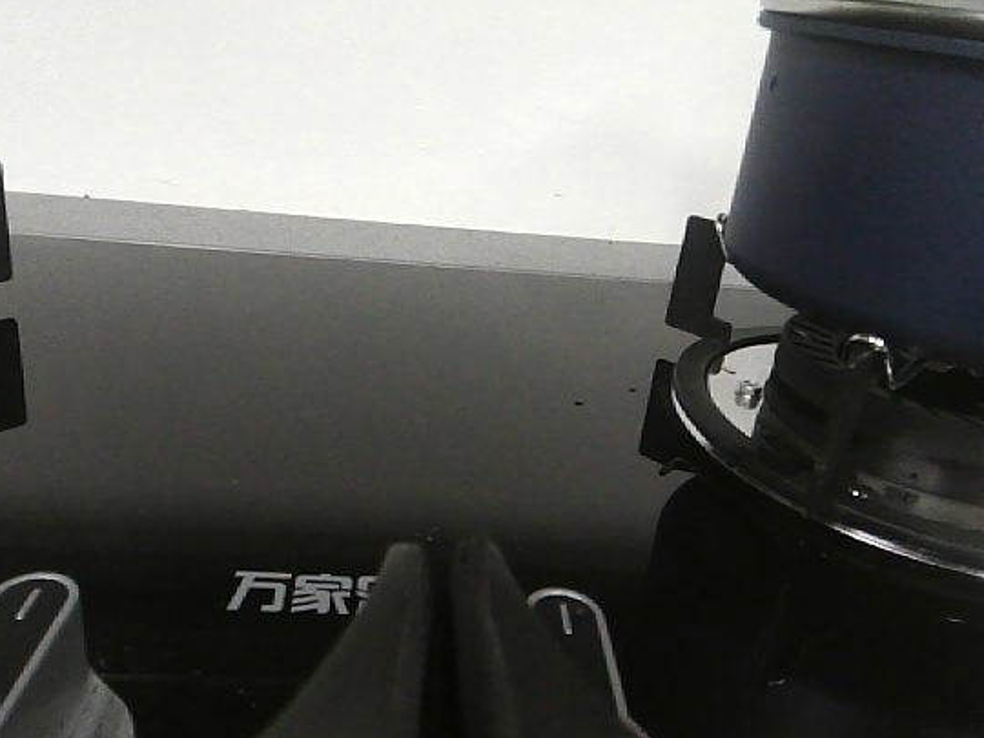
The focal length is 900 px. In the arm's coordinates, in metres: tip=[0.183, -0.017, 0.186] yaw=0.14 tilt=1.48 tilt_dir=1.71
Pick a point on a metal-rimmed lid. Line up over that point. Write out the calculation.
Metal-rimmed lid: pixel (973, 2)
Going straight down, the gripper lands: below the picture
Gap right in the picture ≈ 0.133 m
Gap up in the picture ≈ 0.157 m
Picture right, in the arm's axes = (cos(yaw), sin(yaw)) = (cos(0.14), sin(0.14)) = (0.990, 0.140)
Picture up, in the arm's axes = (-sin(yaw), cos(yaw)) = (-0.140, 0.990)
Move = gap right * picture right + gap up * picture up = 0.133 * (0.990, 0.140) + 0.157 * (-0.140, 0.990) = (0.110, 0.174) m
Goal = tip + move = (0.183, -0.017) + (0.110, 0.174) = (0.293, 0.157) m
Length of the move = sqrt(0.110^2 + 0.174^2) = 0.206 m
Lined up already (within 0.02 m)? 0.206 >= 0.02, so no
